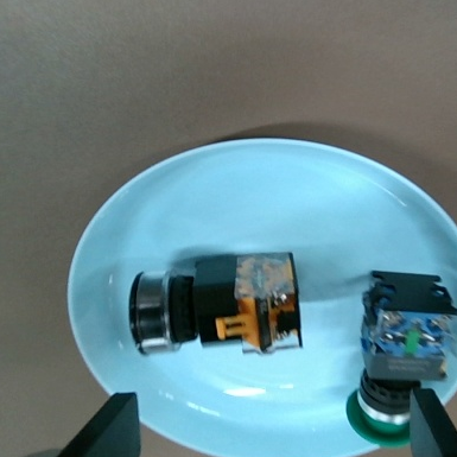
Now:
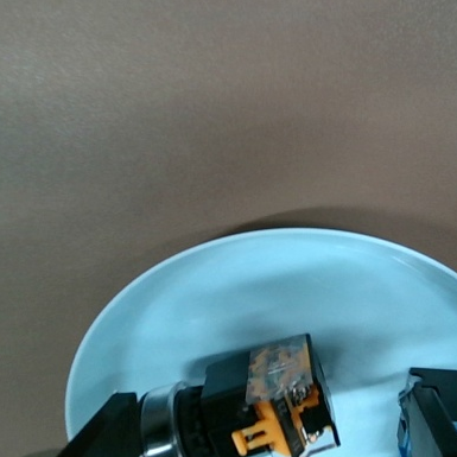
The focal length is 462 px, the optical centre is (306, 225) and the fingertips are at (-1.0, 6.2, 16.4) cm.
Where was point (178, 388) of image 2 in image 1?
[171, 275]
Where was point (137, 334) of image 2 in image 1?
[129, 231]
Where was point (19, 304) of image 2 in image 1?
[20, 211]
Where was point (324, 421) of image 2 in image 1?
[293, 325]
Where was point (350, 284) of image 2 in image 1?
[324, 195]
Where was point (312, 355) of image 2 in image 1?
[294, 270]
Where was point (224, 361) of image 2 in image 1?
[213, 259]
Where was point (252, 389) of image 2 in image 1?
[240, 287]
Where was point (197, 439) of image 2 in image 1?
[184, 322]
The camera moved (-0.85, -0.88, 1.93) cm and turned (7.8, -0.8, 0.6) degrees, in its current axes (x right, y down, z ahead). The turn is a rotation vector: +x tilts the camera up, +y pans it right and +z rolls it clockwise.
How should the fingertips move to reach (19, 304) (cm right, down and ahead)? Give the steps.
In image 1: (20, 211)
Lens distortion: small
Corrected for the turn = (20, 211) rotated by (-7.8, 0.8, -0.6) degrees = (27, 277)
Disparity in y = 277 - 304 = -27 px
Pixels from centre = 277 - 225 = 52 px
Depth = (focal length * move down - pixels from centre * move ahead) / disparity = (462 * (-0.88) - 52 * 1.93) / (-27) = (-406.56 - 100.36) / (-27) = -506.92 / (-27) = 18.8 cm
Right of the camera = (x - centre x) * depth / focal length = (19 - 306) * 18.8 / 462 = -11.7 cm
Down from the camera = (y - centre y) * depth / focal length = (304 - 225) * 18.8 / 462 = 3.2 cm
From the fingertips = (right, down, depth) - fingertips = (-11.7, 3.2, 18.8) - (-1.0, 6.2, 16.4) = (-10.7, -3.0, 2.4) cm
Between the fingers? no
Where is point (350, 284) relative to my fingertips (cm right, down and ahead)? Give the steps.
In image 1: (324, 195)
Lens distortion: small
Corrected for the turn = (324, 195) rotated by (-7.8, 0.8, -0.6) degrees = (330, 258)
Disparity in y = 258 - 284 = -26 px
Pixels from centre = 258 - 225 = 33 px
Depth = (focal length * move down - pixels from centre * move ahead) / disparity = (462 * (-0.88) - 33 * 1.93) / (-26) = (-406.56 - 63.69) / (-26) = -470.25 / (-26) = 18.1 cm
Right of the camera = (x - centre x) * depth / focal length = (350 - 306) * 18.1 / 462 = 1.7 cm
Down from the camera = (y - centre y) * depth / focal length = (284 - 225) * 18.1 / 462 = 2.3 cm
From the fingertips = (right, down, depth) - fingertips = (1.7, 2.3, 18.1) - (-1.0, 6.2, 16.4) = (2.7, -3.9, 1.7) cm
Between the fingers? no
